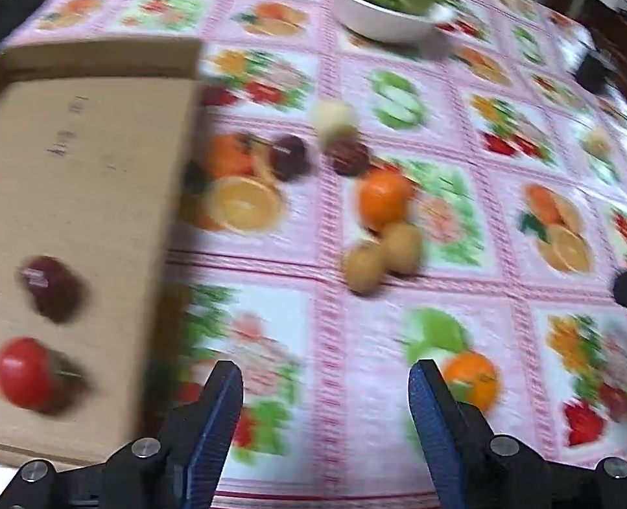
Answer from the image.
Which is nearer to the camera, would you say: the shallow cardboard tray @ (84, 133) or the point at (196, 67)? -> The shallow cardboard tray @ (84, 133), it seems.
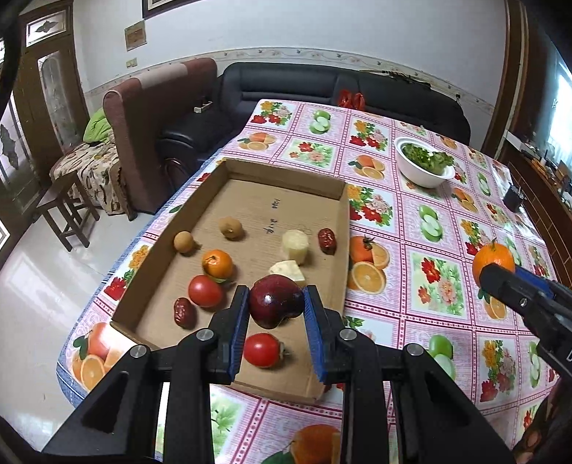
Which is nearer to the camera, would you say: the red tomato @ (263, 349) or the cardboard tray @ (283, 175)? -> The red tomato, it seems.
